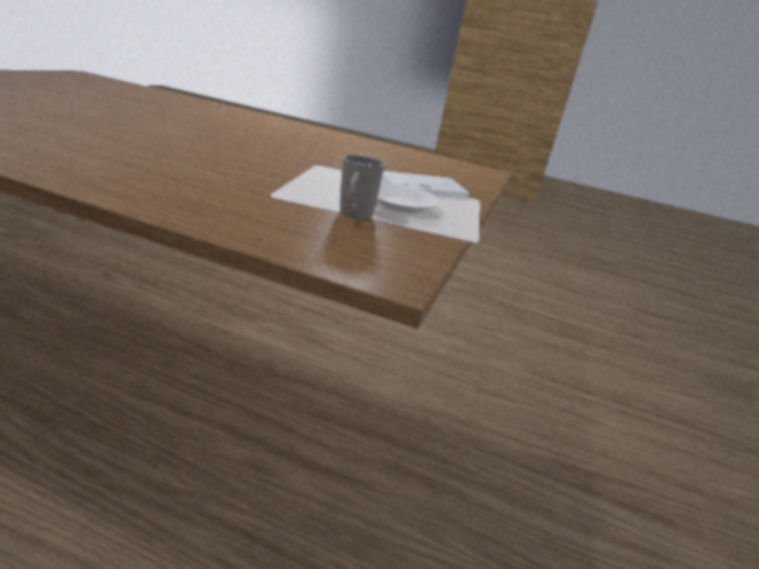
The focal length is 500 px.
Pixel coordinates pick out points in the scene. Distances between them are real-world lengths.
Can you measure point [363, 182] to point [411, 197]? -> 20.8 cm.
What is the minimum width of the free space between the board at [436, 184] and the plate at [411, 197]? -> 2.1 cm.
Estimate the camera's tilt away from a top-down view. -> 64°.
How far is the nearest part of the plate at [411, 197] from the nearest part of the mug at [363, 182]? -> 2.3 cm.
